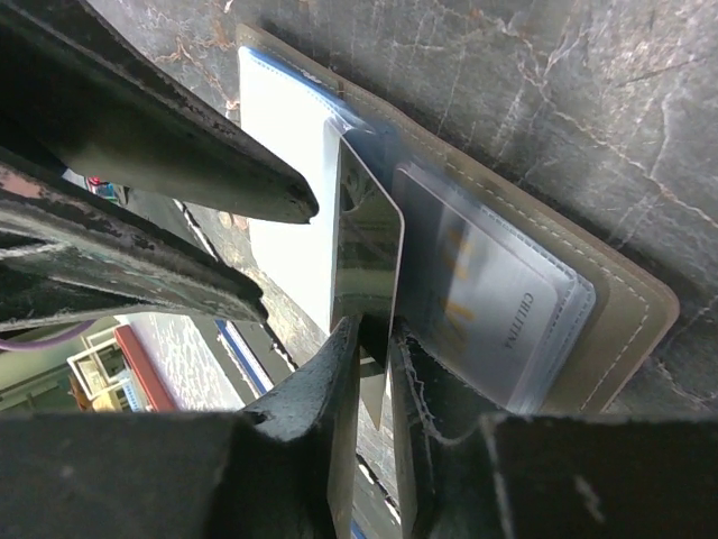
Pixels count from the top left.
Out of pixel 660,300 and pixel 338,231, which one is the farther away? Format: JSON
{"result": "pixel 338,231"}

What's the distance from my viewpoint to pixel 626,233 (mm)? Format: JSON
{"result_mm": 91}

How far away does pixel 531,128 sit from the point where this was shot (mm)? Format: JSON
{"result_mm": 99}

